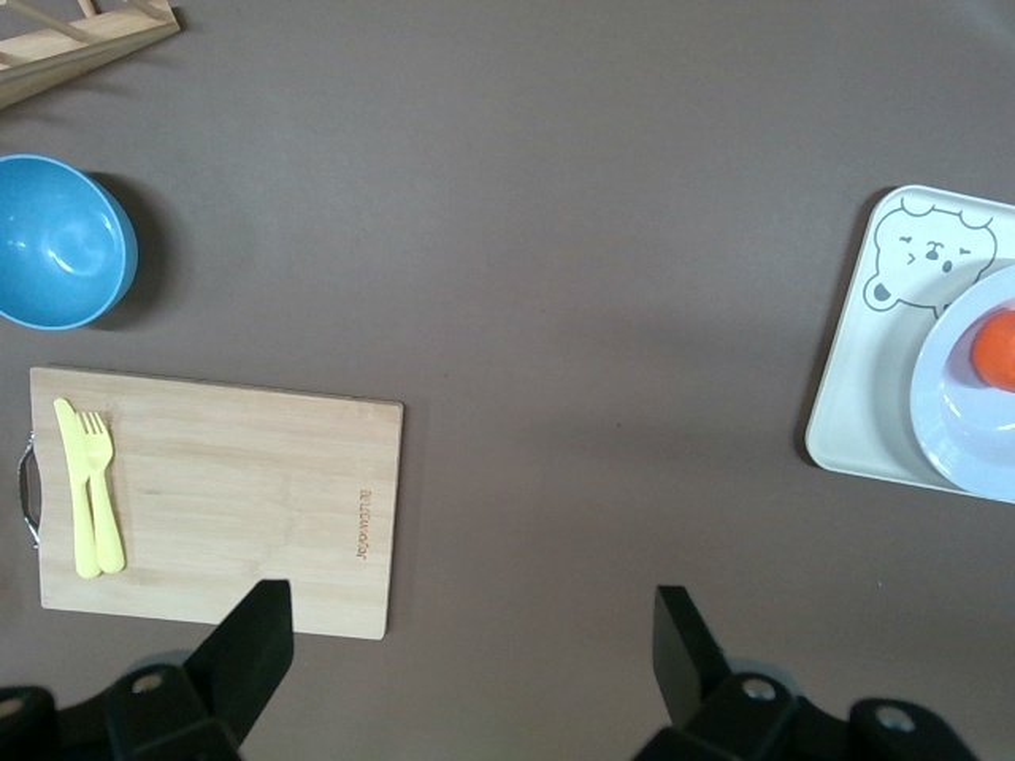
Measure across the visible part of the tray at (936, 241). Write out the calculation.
Physical size ≈ 27.1 cm
Opposite edges: (883, 479), (942, 190)
Size in pixels = sqrt((942 - 883)^2 + (479 - 190)^2) = 295 px
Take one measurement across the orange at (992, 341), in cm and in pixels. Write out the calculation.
Physical size ≈ 6.3 cm
Opposite edges: (992, 316), (992, 386)
Size in pixels = 386 - 316 = 70 px
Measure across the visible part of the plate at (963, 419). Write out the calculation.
Physical size ≈ 18.4 cm
Opposite edges: (962, 295), (962, 487)
Size in pixels = 487 - 295 = 192 px
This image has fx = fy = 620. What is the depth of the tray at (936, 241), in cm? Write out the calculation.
Depth = focal length * physical size / size in pixels = 620 * 27.1 / 295 = 57.0 cm
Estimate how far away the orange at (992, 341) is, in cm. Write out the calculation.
Depth = focal length * physical size / size in pixels = 620 * 6.3 / 70 = 55.8 cm
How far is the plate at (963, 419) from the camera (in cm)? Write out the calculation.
Depth = focal length * physical size / size in pixels = 620 * 18.4 / 192 = 59.4 cm
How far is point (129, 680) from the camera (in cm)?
10.4
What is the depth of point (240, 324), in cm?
54.8
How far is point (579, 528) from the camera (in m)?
0.597
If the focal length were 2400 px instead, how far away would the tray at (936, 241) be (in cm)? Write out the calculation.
Depth = focal length * physical size / size in pixels = 2400 * 27.1 / 295 = 220.5 cm
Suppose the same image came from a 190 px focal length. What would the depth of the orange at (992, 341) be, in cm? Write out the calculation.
Depth = focal length * physical size / size in pixels = 190 * 6.3 / 70 = 17.1 cm
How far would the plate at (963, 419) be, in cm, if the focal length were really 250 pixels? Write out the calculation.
Depth = focal length * physical size / size in pixels = 250 * 18.4 / 192 = 24.0 cm
